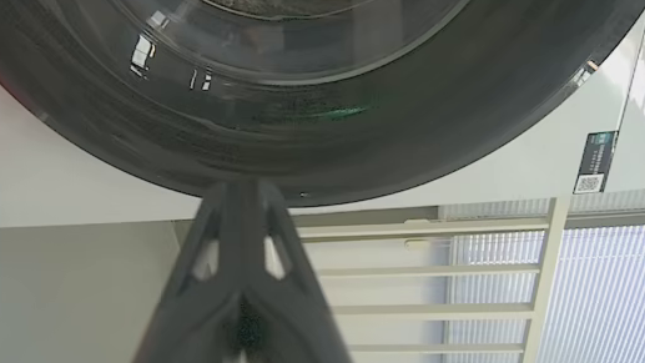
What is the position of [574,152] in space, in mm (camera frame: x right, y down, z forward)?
(218, -27, 567)

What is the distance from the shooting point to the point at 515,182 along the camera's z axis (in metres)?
0.571

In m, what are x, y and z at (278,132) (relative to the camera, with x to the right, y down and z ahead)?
(-0.034, -0.038, 0.472)

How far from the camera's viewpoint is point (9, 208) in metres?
0.535

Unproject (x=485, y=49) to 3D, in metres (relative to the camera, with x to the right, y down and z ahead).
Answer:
(0.115, -0.094, 0.441)

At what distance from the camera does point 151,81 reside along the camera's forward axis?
45.4cm

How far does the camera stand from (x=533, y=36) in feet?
1.401

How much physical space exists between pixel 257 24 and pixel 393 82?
11.6 cm

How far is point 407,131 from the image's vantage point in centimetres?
46.8

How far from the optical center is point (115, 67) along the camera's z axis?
439 millimetres

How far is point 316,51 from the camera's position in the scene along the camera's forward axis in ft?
1.568

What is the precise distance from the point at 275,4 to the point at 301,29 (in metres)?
0.029

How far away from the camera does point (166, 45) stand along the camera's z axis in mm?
462

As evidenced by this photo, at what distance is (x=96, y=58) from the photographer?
1.410 ft

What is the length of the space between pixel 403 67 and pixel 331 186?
107mm
